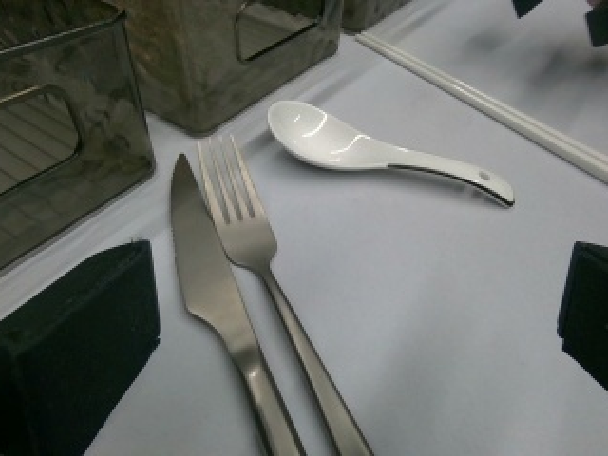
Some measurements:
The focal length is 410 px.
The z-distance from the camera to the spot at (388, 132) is 25.0 centimeters.
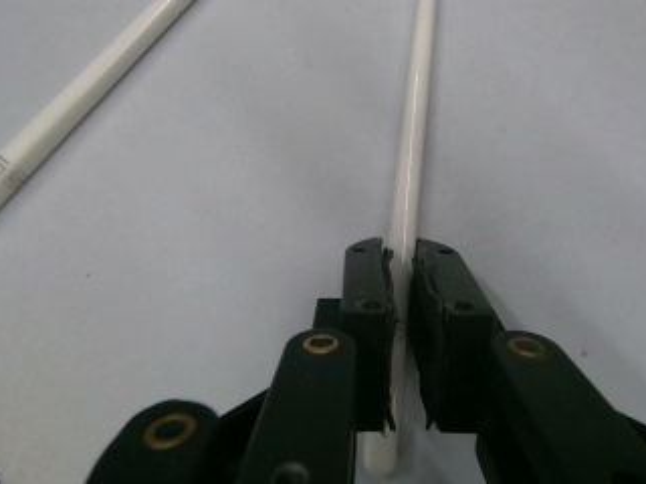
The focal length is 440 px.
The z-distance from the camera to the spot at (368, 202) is 11.7 centimeters.
